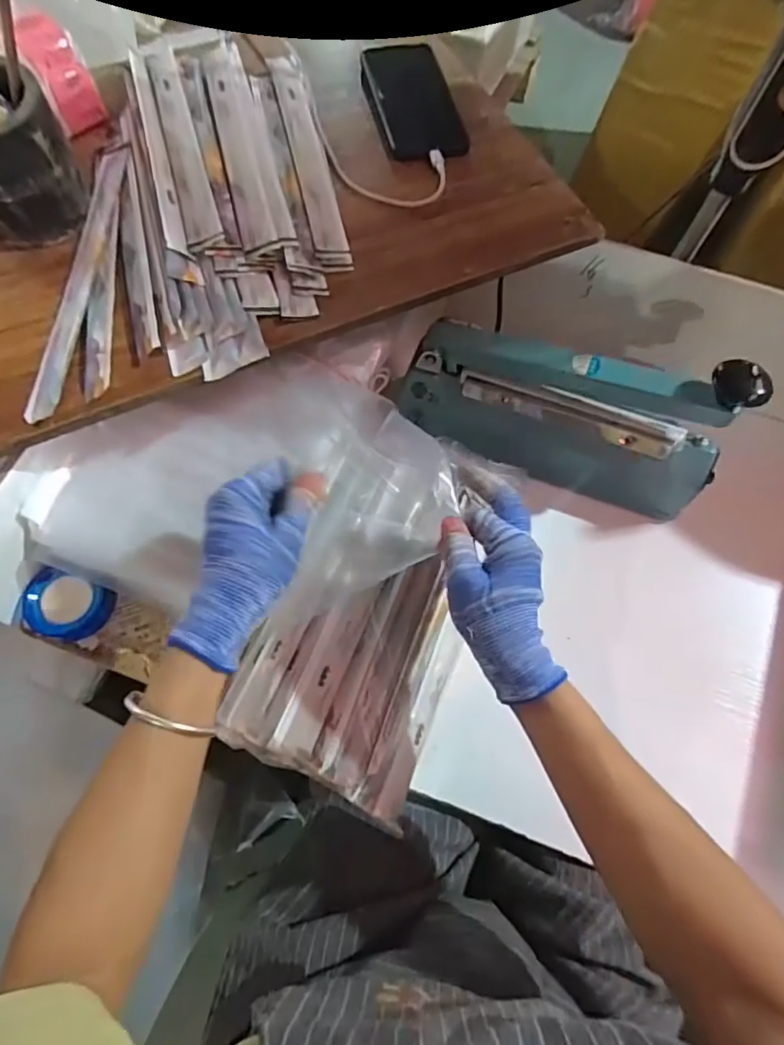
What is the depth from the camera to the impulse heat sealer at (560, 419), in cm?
50.4
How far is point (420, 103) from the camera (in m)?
0.532
